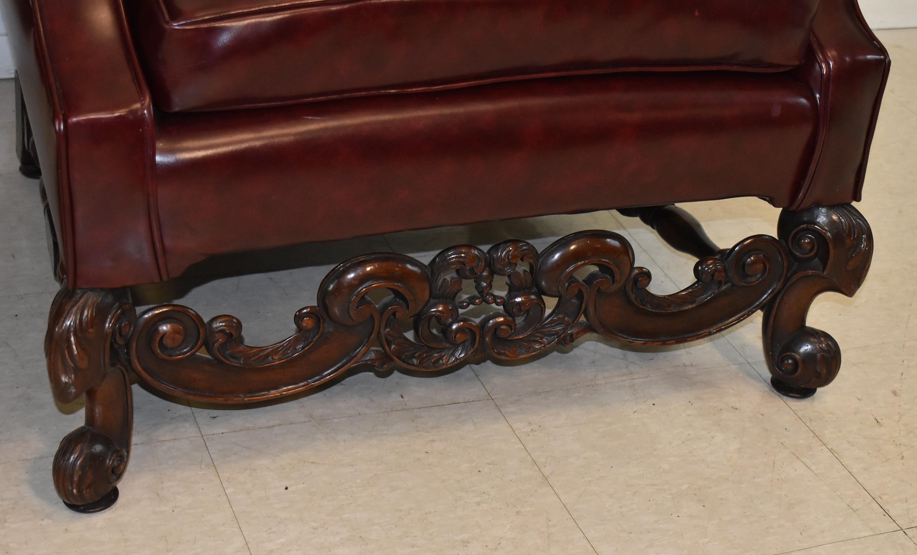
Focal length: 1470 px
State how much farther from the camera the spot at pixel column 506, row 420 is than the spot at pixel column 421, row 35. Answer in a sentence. With the spot at pixel column 421, row 35 set to zero depth, the spot at pixel column 506, row 420 sits at 0.22 metres.
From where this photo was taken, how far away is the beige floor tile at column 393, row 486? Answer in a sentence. From the viewpoint of this photo, the beige floor tile at column 393, row 486 is 1.31 metres away.
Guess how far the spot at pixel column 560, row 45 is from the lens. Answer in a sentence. From the viewpoint of this photo, the spot at pixel column 560, row 45 is 1.23 metres away.
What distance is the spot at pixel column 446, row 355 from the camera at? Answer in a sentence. The range from the camera to the spot at pixel column 446, row 355 is 1.36 metres.
